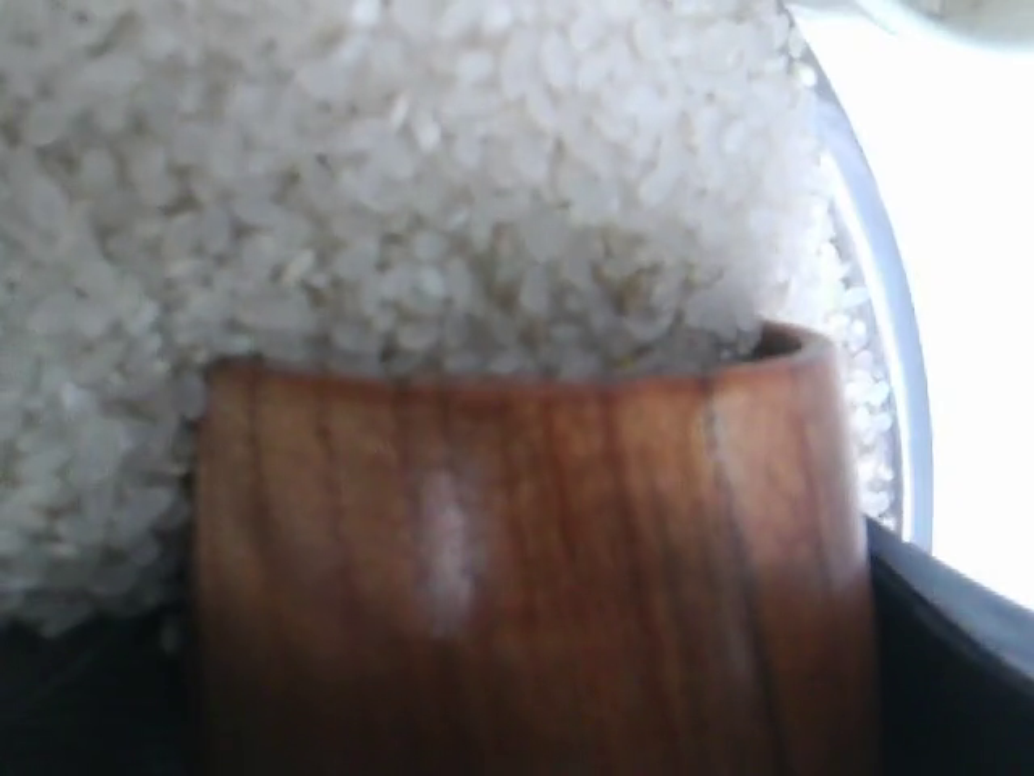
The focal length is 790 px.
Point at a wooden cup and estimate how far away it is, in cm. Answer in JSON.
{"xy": [517, 552], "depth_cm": 6.6}
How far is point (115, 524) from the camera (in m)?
0.075
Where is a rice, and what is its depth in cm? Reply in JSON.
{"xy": [487, 194], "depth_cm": 8.2}
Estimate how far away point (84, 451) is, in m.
0.073
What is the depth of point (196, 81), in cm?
7.1
